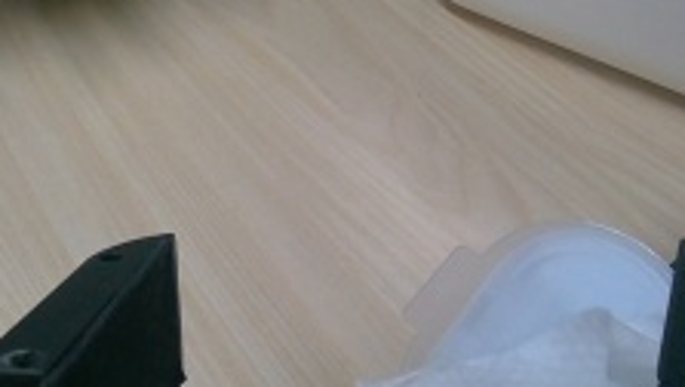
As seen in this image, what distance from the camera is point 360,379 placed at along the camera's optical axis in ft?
0.687

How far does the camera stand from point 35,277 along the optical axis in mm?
240

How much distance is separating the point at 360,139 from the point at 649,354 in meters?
0.161

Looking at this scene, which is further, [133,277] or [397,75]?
[397,75]

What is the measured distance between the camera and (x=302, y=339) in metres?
0.219

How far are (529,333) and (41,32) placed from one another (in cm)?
27.9

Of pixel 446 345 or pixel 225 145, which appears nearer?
pixel 446 345

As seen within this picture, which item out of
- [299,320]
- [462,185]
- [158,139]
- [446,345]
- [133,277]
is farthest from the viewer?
[158,139]

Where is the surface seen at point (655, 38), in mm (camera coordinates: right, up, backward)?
(123, 61, -262)

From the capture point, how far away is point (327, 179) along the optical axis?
0.264 metres

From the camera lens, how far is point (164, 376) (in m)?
0.087

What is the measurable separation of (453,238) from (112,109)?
0.159 metres

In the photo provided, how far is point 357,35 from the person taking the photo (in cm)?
31.9

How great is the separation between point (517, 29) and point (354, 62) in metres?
0.076

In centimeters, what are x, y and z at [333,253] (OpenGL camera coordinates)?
(-0.3, -2.2, -24.1)

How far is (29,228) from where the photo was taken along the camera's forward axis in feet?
0.836

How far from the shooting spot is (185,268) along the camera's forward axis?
0.240 metres

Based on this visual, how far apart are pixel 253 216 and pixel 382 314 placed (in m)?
0.064

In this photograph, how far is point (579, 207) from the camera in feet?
0.815

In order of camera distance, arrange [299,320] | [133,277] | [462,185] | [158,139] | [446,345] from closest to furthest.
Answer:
[133,277] < [446,345] < [299,320] < [462,185] < [158,139]

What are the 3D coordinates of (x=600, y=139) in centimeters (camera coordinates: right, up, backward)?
(10.5, 2.2, -27.0)

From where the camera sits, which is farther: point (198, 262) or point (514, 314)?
point (198, 262)

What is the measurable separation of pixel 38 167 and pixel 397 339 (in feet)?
0.537
